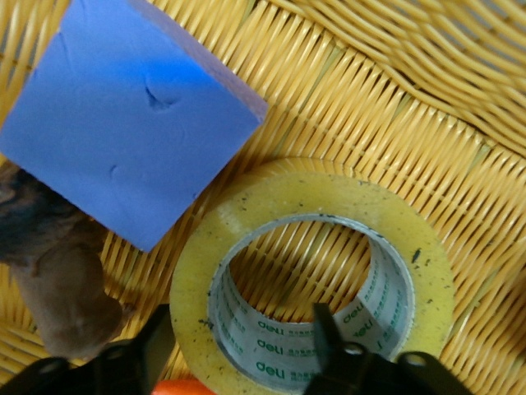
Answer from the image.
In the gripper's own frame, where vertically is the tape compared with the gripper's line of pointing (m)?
0.006 m down

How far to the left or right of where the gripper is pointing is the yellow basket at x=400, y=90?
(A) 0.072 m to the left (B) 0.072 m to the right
B

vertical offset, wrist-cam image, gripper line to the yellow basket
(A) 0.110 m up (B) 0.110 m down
A

